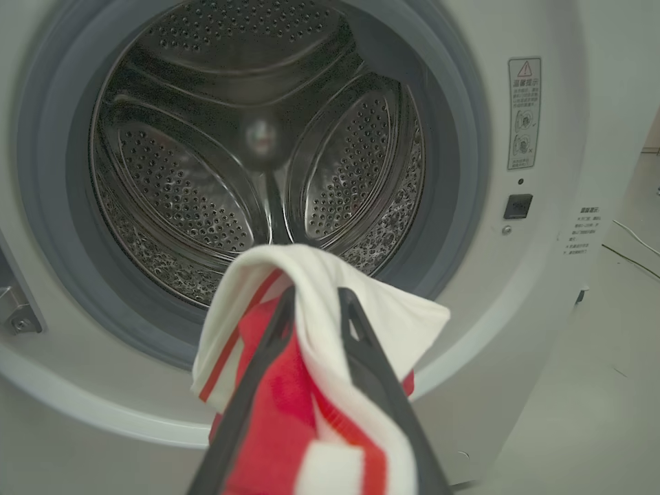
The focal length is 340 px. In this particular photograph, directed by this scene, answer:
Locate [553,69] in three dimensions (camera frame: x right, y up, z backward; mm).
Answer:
(149, 119, -220)

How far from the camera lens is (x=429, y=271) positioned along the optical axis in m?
0.286

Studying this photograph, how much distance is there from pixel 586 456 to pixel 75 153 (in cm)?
78.8

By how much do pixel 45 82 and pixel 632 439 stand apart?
0.905 meters

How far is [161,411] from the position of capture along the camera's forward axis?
0.978 feet

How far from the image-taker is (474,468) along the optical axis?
1.490 feet

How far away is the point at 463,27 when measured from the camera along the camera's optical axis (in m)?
0.198

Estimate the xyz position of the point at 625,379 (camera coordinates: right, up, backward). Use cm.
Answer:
(62.3, -27.9, -70.1)

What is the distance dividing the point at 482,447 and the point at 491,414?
7.0 centimetres

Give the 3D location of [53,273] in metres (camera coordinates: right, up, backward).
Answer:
(-0.184, -0.018, -0.218)

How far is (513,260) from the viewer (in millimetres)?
299

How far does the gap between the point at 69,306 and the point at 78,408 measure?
92 millimetres

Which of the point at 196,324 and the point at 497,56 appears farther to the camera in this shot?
the point at 196,324

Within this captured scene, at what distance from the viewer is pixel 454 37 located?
0.650ft

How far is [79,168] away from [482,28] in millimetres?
262

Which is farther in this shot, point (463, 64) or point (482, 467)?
point (482, 467)

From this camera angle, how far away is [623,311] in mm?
907

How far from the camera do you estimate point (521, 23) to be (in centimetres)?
20.4

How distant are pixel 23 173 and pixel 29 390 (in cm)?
16.1

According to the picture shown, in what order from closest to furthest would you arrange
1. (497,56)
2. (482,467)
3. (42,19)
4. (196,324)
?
(42,19) < (497,56) < (196,324) < (482,467)

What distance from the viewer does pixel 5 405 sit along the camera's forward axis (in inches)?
9.33

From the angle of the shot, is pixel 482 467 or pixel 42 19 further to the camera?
pixel 482 467

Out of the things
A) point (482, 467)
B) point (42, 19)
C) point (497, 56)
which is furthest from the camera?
point (482, 467)
